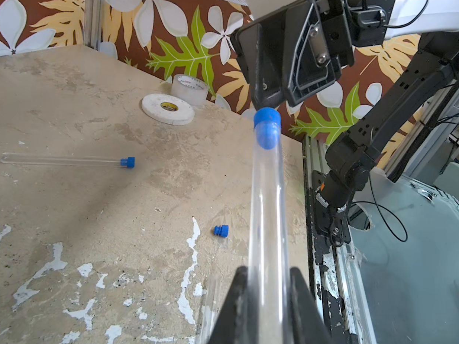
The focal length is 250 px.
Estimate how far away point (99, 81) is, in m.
0.593
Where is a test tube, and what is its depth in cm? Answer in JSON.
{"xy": [9, 158], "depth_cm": 34.5}
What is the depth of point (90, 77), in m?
0.594
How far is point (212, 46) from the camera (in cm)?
75.2
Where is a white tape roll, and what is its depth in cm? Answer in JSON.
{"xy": [190, 88], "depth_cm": 66.5}
